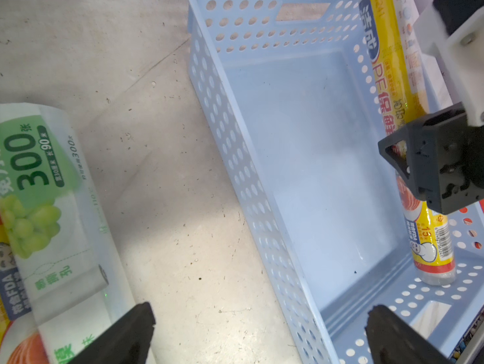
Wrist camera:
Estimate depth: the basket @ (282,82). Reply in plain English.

The camera is separated from the basket by 10.8 in.

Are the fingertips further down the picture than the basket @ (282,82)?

Yes.

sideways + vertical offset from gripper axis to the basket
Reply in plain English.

Centering the claw on the basket means moving it 0.9 in to the right and 3.0 in up.

